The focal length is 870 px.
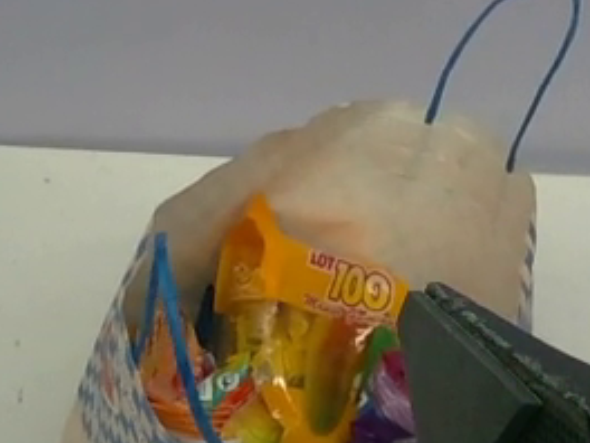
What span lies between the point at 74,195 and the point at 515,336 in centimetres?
70.2

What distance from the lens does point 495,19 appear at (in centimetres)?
74.8

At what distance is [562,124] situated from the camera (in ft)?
2.773

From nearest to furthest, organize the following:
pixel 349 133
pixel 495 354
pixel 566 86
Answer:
pixel 495 354, pixel 349 133, pixel 566 86

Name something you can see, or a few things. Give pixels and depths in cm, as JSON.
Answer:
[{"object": "yellow-orange foil bag", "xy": [300, 330], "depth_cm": 53.1}]

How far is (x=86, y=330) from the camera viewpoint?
2.251ft

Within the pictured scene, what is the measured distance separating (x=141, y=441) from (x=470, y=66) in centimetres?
51.1

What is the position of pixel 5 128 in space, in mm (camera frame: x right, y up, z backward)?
(-272, 87, -791)

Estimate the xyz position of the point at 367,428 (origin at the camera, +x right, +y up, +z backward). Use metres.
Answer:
(0.039, -0.114, -0.494)

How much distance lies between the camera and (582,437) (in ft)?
0.293

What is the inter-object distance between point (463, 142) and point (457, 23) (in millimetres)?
198

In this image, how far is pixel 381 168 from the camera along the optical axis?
0.608 m

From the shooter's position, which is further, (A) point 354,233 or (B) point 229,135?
(B) point 229,135

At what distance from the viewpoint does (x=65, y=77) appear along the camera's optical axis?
0.751 meters

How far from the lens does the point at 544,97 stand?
0.820m

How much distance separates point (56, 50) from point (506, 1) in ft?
1.241

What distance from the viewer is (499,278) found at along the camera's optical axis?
0.553 meters

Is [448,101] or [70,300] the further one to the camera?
[448,101]
